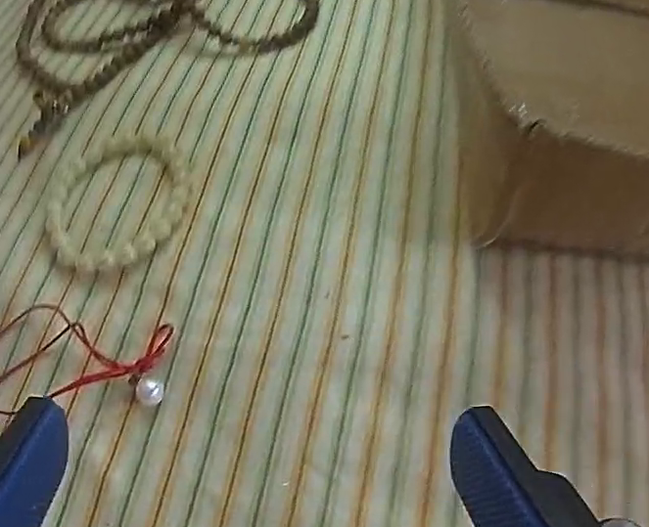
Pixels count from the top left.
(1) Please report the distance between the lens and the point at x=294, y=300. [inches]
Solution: 7.7 in.
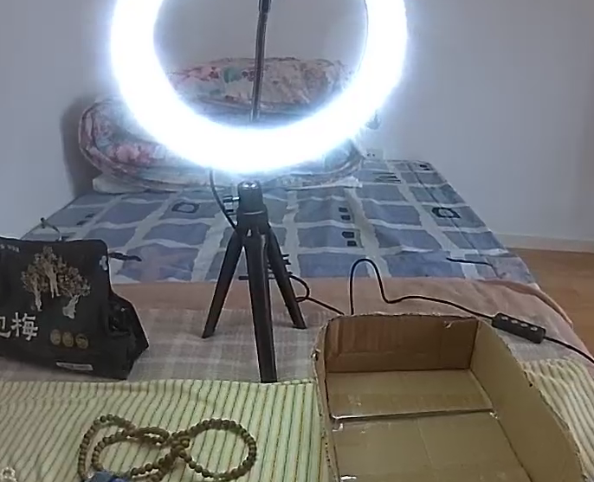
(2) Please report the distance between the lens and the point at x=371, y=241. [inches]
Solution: 38.4 in.
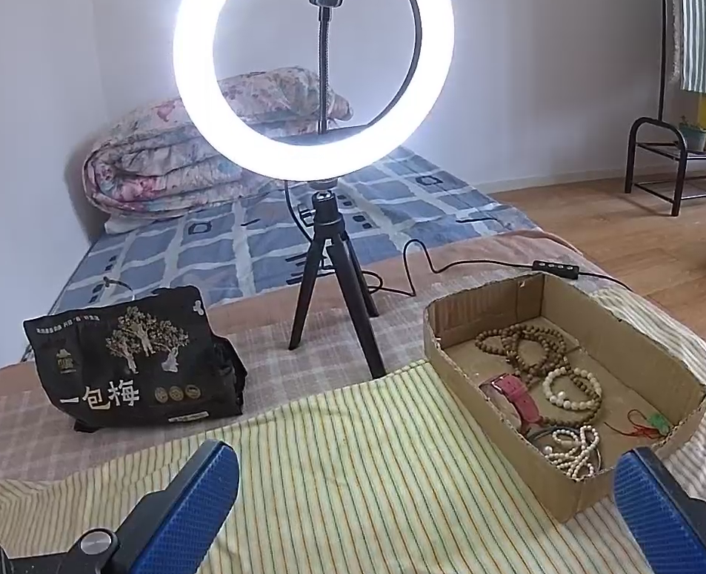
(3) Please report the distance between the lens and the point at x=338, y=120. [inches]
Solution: 48.0 in.
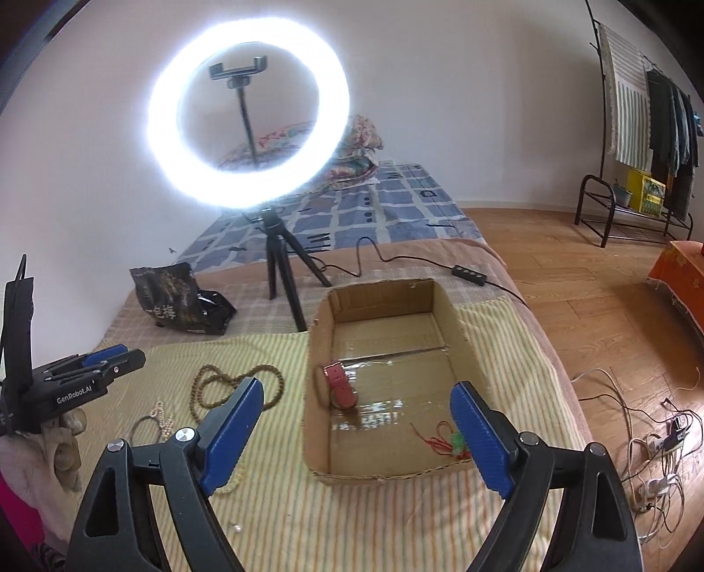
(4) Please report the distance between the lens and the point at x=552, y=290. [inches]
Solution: 34.7 in.
